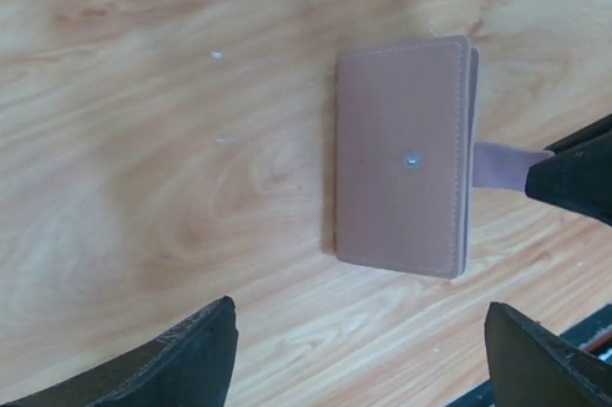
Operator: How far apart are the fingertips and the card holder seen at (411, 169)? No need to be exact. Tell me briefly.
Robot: Distance from the claw tips to the card holder seen at (411, 169) is estimated at 11cm.
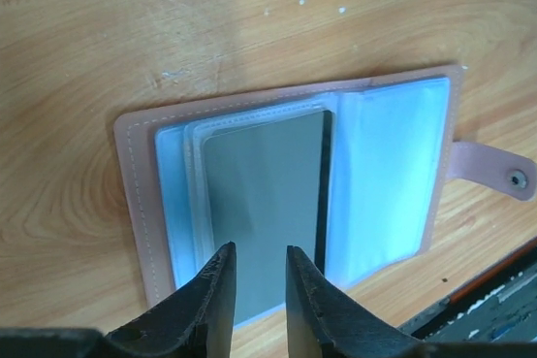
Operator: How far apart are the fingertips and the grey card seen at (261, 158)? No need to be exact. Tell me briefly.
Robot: Distance from the claw tips to the grey card seen at (261, 158) is estimated at 3cm.
